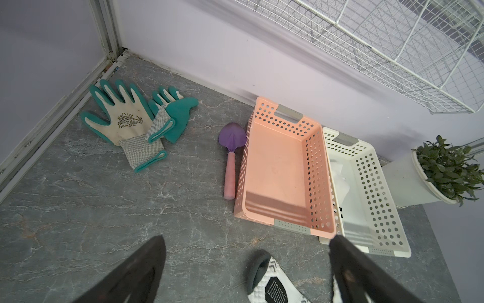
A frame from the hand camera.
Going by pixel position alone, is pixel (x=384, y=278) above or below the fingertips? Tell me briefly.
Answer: In the image, pixel (x=384, y=278) is below the fingertips.
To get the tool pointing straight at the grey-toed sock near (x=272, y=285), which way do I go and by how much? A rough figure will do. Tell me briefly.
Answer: Approximately 5cm right and 27cm down.
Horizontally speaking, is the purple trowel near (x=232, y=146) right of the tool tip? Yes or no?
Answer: no
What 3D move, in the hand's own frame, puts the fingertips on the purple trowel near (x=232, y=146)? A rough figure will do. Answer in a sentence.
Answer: Move 3cm left, 10cm down and 32cm forward.
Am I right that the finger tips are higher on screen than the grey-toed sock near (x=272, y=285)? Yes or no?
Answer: Yes.
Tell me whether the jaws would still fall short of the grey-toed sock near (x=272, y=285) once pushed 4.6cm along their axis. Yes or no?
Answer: yes
